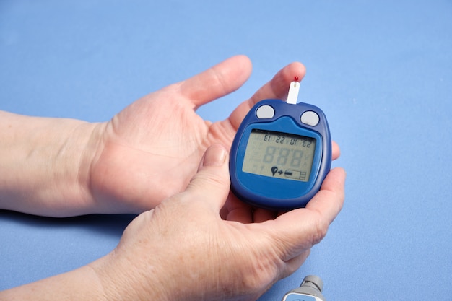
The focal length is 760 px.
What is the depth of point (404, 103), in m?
0.66
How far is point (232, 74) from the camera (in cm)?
56.1
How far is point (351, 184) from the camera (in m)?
0.60
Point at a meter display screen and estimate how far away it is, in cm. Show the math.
Position in the image: (279, 155)
Endpoints: (245, 151), (313, 158)
Apparent size = √((313 − 245)² + (158 − 151)²) = 68 px
Actual size ≈ 4.5 cm
Depth = focal length × actual size ÷ apparent size = 760 × 4.5 ÷ 68 = 50.3 cm
